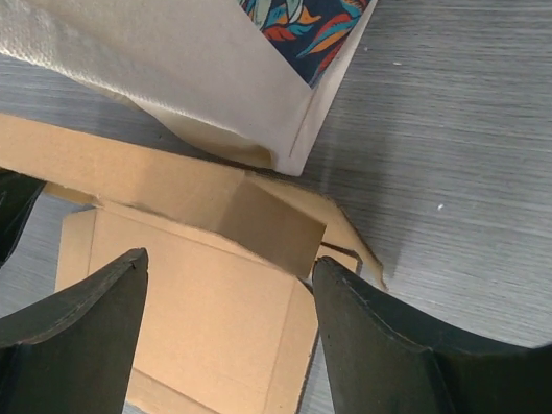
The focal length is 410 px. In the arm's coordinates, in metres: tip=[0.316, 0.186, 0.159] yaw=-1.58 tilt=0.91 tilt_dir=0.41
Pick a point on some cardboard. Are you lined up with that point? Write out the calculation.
Cardboard: pixel (231, 237)
Where the gripper would land if lowered vertically: (266, 247)
Error right in the image ≈ -0.010 m
Error up in the image ≈ 0.006 m
Image right, in the arm's axes = (cos(yaw), sin(yaw)) = (cos(-1.58), sin(-1.58)) = (-0.009, -1.000)
Image up, in the arm's axes = (-sin(yaw), cos(yaw)) = (1.000, -0.009)
Move = error right × image right + error up × image up = -0.010 × (-0.009, -1.000) + 0.006 × (1.000, -0.009) = (0.006, 0.010) m
New position = tip + move = (0.316, 0.186) + (0.006, 0.010) = (0.322, 0.196) m
Length of the move = √(0.006² + 0.010²) = 0.012 m
Lined up (within 0.02 m)? 0.012 < 0.02, so yes
